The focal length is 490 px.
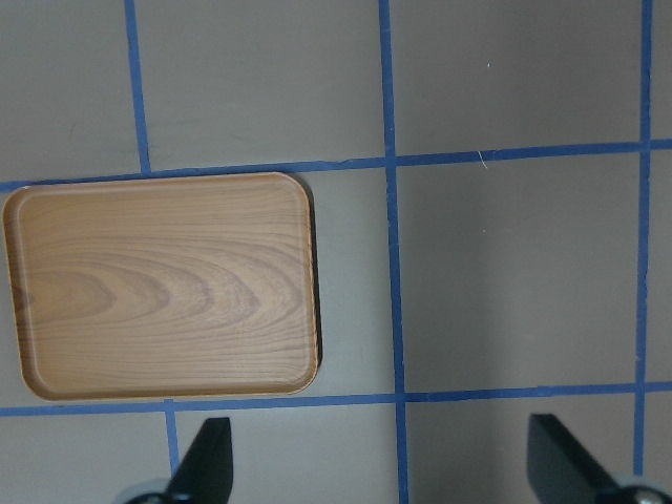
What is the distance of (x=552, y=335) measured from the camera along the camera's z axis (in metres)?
0.49

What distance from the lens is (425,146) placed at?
47.3 centimetres

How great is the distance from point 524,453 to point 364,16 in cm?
46.5

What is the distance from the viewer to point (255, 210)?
1.586 feet

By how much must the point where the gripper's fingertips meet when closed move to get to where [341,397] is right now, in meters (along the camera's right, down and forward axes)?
(-0.009, 0.091, 0.344)

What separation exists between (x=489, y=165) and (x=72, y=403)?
495 mm

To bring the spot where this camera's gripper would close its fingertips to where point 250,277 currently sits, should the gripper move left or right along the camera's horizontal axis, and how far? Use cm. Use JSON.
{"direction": "left", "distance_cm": 10.2}

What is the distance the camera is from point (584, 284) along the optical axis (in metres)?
0.48

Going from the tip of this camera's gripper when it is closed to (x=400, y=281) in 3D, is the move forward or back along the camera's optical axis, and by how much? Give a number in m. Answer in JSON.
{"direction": "forward", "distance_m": 0.328}

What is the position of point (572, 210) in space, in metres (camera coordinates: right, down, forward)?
(0.228, -0.042, 0.474)

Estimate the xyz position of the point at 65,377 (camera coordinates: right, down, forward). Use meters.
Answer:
(-0.288, 0.130, 0.512)

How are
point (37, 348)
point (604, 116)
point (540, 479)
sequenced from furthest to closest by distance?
point (37, 348)
point (604, 116)
point (540, 479)

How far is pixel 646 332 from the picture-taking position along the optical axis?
484mm

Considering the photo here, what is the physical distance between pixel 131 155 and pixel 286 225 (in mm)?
168

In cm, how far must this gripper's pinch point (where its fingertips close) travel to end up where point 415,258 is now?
33.5

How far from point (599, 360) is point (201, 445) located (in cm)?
47.1

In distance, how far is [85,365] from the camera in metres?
0.51

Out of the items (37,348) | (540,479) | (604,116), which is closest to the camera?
(540,479)

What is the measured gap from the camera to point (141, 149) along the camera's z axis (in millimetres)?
483

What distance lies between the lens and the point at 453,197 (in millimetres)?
477

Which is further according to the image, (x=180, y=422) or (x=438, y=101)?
(x=180, y=422)

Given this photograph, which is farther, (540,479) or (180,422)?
(180,422)

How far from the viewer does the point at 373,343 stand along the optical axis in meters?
0.50

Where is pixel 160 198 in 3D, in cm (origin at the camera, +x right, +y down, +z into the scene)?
(-17.9, -5.5, 48.7)

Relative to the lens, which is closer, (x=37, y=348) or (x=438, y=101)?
(x=438, y=101)

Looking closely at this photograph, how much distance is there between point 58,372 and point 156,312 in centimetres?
12.7

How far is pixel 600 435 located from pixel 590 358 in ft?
0.27
